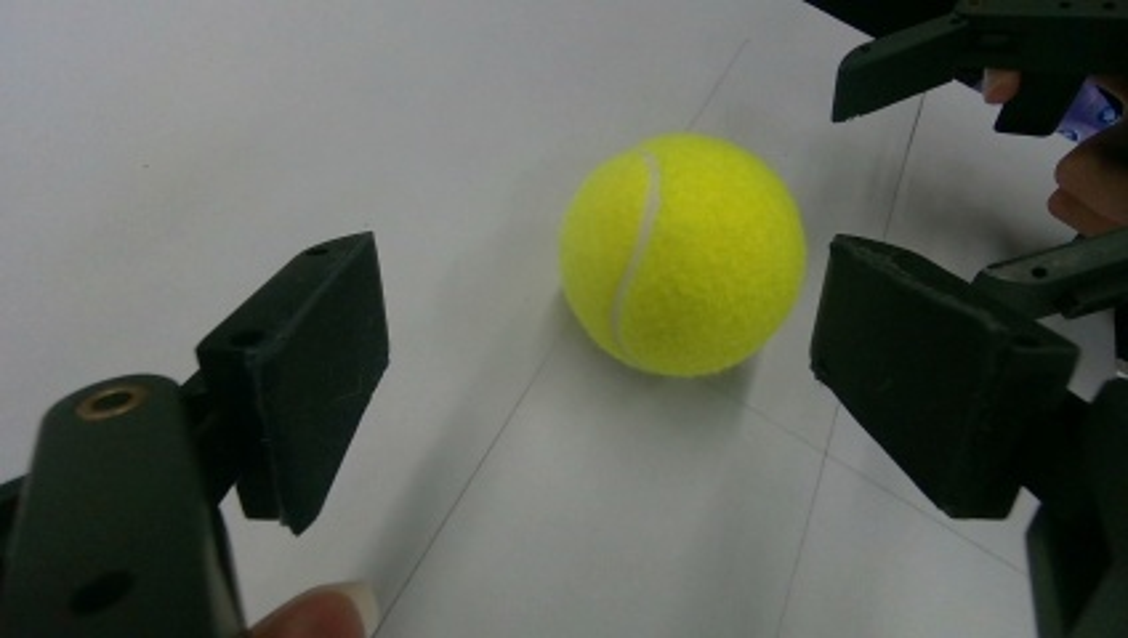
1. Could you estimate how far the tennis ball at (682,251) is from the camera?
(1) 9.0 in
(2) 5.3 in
2
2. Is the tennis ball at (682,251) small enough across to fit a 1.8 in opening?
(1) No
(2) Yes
1
